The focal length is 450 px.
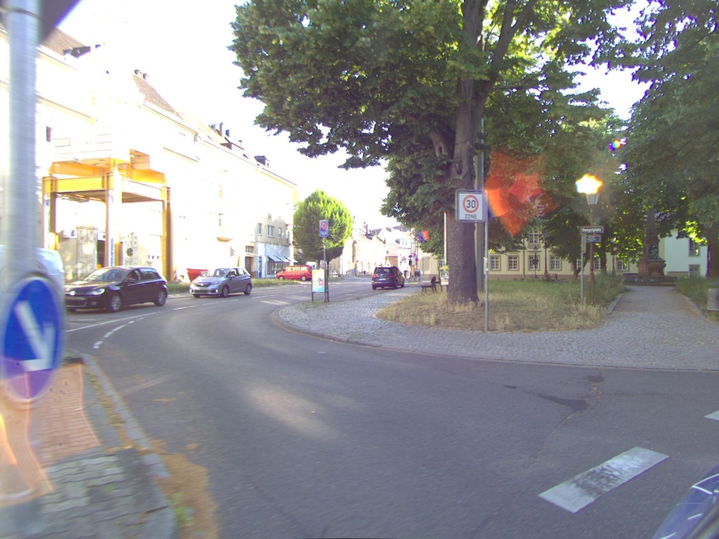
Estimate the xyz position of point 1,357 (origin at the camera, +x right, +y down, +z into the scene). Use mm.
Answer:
(-5014, 1188, 6142)

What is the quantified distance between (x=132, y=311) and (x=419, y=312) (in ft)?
29.6

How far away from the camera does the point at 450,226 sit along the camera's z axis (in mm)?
12129

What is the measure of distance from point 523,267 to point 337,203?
26.7 m

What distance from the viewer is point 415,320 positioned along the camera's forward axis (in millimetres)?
10826

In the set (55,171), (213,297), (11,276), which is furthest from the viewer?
(55,171)

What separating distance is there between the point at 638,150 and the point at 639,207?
1323 inches

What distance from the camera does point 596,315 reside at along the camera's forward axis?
450 inches

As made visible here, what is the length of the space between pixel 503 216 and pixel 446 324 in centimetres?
1168

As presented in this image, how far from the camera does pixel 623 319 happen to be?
11.3m

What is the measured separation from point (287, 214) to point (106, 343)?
6141cm

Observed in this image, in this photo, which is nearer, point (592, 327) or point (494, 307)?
point (592, 327)

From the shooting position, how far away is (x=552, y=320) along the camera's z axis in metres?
10.4

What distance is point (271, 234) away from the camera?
62.9 meters

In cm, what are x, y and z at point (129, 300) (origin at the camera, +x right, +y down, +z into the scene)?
(-785, 101, 1504)

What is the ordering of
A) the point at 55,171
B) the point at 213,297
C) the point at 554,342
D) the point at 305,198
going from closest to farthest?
1. the point at 554,342
2. the point at 213,297
3. the point at 55,171
4. the point at 305,198

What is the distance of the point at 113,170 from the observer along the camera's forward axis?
24.3 meters

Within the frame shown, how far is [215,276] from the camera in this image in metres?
21.6

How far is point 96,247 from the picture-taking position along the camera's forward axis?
3273cm

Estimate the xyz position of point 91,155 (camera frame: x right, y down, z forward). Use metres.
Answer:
(-15.38, -6.33, 25.17)

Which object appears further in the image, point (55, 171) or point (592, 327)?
point (55, 171)

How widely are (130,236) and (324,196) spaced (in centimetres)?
3034

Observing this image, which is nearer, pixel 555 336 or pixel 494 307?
pixel 555 336
